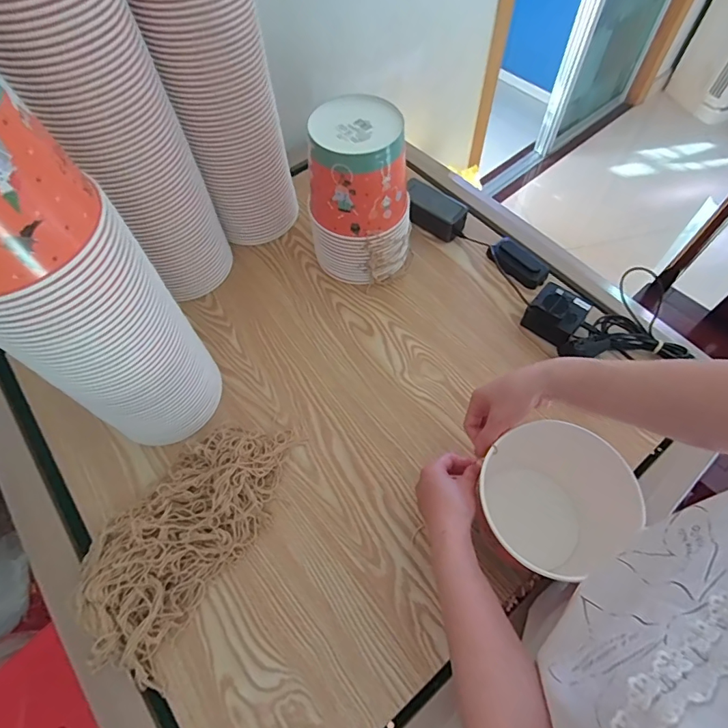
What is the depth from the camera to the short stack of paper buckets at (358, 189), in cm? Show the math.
Edges: (354, 94), (363, 284)
True span parallel to the image plane ≈ 29.7 cm
Apparent span = √((363 - 354)² + (284 - 94)²) = 190 px
Focal length ≈ 450 px
Distance from the camera = focal length · true span / apparent span = 450 · 29.7 / 190 = 70.3 cm
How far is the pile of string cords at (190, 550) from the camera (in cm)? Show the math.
Edges: (259, 432), (98, 663)
True span parallel to the image plane ≈ 35.6 cm
Apparent span = √((259 - 98)² + (663 - 432)²) = 282 px
Distance from the camera = focal length · true span / apparent span = 450 · 35.6 / 282 = 56.8 cm
